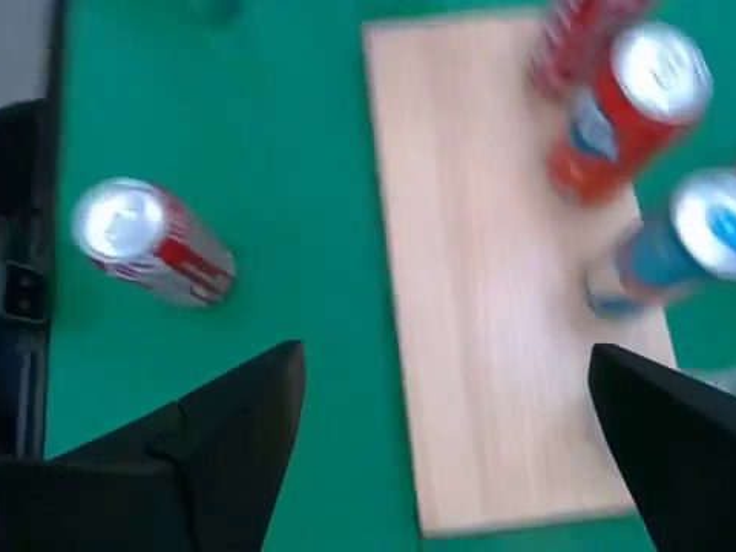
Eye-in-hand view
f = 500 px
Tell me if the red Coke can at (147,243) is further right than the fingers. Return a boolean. False
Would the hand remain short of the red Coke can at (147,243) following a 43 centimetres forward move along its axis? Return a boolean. False
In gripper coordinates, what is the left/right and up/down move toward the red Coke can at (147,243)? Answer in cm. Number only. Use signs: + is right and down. -16, 3
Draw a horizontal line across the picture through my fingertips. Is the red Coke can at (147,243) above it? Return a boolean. True
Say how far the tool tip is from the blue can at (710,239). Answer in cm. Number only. 19
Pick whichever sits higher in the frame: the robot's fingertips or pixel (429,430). The robot's fingertips
